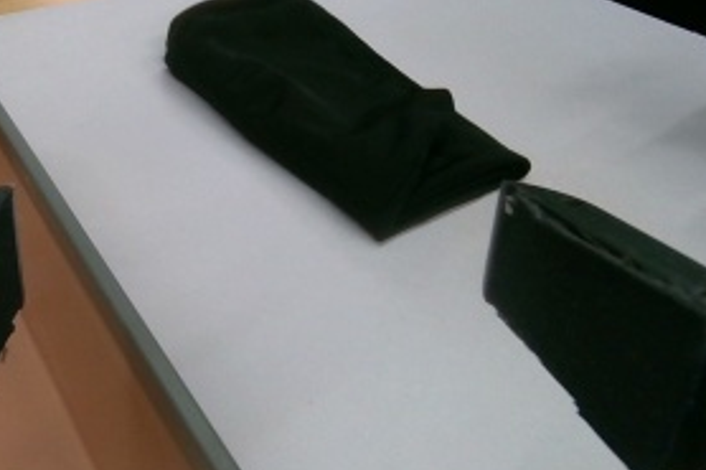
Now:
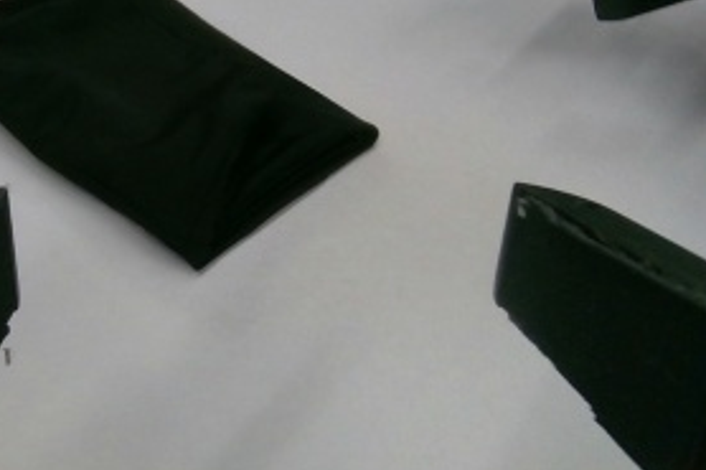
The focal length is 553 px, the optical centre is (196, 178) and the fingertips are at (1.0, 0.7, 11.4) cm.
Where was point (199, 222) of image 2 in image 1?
[392, 201]
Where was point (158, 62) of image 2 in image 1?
[343, 75]
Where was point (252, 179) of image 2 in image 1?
[431, 178]
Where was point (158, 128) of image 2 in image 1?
[355, 123]
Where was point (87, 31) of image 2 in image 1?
[282, 40]
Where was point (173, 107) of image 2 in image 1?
[364, 111]
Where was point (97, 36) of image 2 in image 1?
[290, 45]
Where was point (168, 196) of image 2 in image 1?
[365, 177]
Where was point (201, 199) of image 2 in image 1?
[395, 183]
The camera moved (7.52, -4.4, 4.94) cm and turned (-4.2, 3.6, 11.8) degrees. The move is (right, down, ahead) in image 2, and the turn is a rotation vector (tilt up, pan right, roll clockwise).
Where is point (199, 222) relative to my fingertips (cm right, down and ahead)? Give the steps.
Match in image 1: (392, 201)
Lens distortion: small
Corrected for the turn = (392, 201) rotated by (4.2, -3.6, -11.8) degrees = (351, 124)
Parallax in x = 351 - 199 = 152 px
Pixels from centre = 351 - 196 = 155 px
Depth = (focal length · move right - pixels from centre · move ahead) / parallax = (553 · 7.52 - 155 · 4.94) / 152 = (4158.56 - 765.7) / 152 = 3392.86 / 152 = 22.3 cm
Right of the camera = (x - centre x) · depth / focal length = (199 - 196) · 22.3 / 553 = 0.1 cm
Down from the camera = (y - centre y) · depth / focal length = (222 - 178) · 22.3 / 553 = 1.8 cm
Offset = (right, down, depth) - fingertips = (0.1, 1.8, 22.3) - (1.0, 0.7, 11.4) = (-0.9, 1.1, 10.9) cm
If I closed now, would that point be between the fingertips? no
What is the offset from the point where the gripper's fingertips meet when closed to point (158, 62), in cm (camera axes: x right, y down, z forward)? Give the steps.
Match in image 1: (343, 75)
Lens distortion: small
Corrected for the turn = (343, 75) rotated by (4.2, -3.6, -11.8) degrees = (281, 10)
Parallax in x = 281 - 158 = 123 px
Pixels from centre = 281 - 196 = 85 px
Depth = (focal length · move right - pixels from centre · move ahead) / parallax = (553 · 7.52 - 85 · 4.94) / 123 = (4158.56 - 419.9) / 123 = 3738.66 / 123 = 30.4 cm
Right of the camera = (x - centre x) · depth / focal length = (158 - 196) · 30.4 / 553 = -2.1 cm
Down from the camera = (y - centre y) · depth / focal length = (62 - 178) · 30.4 / 553 = -6.4 cm
Offset = (right, down, depth) - fingertips = (-2.1, -6.4, 30.4) - (1.0, 0.7, 11.4) = (-3.1, -7.1, 19.0) cm
If I closed now, would that point be between the fingertips? no
